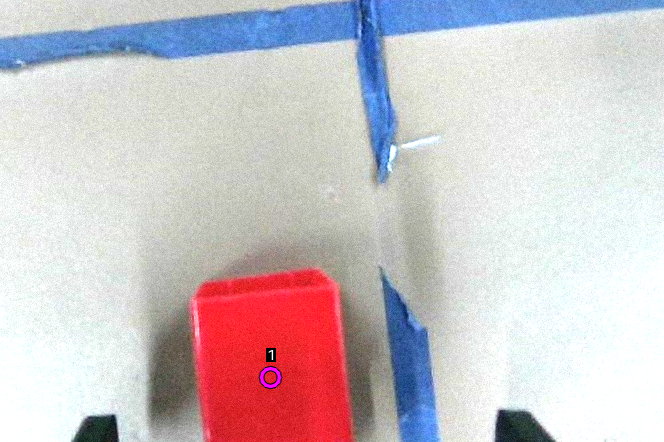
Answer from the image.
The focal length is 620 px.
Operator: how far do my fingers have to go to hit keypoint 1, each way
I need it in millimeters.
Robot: 9 mm left, 25 mm up and 28 mm back in the gripper frame.
